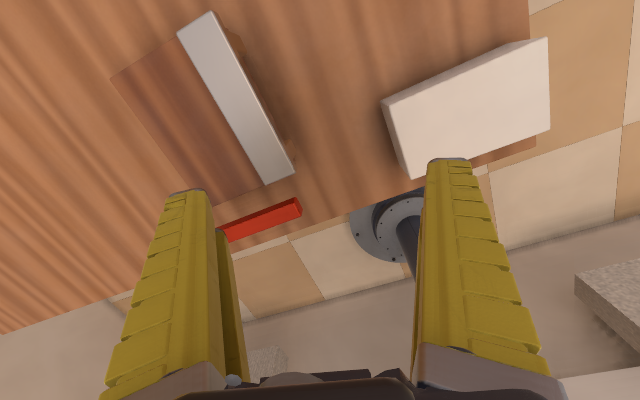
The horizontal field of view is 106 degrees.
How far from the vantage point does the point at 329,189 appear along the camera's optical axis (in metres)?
0.316

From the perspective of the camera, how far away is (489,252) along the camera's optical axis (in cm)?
7.3

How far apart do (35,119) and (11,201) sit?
15.2cm

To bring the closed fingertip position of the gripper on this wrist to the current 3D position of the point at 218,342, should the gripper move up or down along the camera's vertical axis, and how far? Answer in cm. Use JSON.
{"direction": "down", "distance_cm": 3.8}

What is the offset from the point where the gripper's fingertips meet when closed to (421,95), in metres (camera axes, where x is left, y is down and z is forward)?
(-0.091, -0.095, 0.069)

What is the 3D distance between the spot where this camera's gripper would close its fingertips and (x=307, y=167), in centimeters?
16.4

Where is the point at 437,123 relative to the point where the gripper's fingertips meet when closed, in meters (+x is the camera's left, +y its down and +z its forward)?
(-0.110, -0.074, 0.079)

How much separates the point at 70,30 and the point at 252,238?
30.0 centimetres

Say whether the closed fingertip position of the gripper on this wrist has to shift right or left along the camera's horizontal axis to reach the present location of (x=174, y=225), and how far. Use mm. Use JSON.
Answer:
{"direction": "left", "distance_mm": 63}

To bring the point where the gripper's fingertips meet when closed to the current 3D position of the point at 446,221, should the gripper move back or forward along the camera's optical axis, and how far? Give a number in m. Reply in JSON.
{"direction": "back", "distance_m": 0.060}

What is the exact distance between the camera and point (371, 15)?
0.231 meters

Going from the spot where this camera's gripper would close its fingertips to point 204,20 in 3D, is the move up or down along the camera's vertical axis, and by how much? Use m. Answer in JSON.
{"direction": "up", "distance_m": 0.115}

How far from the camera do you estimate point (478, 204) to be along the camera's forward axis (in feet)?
0.302

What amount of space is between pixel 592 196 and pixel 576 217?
11.1 cm

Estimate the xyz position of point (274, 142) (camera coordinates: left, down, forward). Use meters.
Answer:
(0.035, -0.044, 0.185)

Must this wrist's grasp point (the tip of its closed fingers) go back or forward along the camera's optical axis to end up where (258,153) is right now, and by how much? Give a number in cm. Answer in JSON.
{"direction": "forward", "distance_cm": 4.3}

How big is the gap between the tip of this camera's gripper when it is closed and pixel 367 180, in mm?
175

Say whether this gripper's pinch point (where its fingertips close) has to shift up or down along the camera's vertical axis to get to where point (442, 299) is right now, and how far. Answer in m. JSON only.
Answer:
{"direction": "down", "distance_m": 0.024}

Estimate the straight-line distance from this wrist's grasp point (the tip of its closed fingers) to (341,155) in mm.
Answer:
161

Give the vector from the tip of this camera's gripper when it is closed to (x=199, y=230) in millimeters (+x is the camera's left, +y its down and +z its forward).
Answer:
(50, 10, -43)
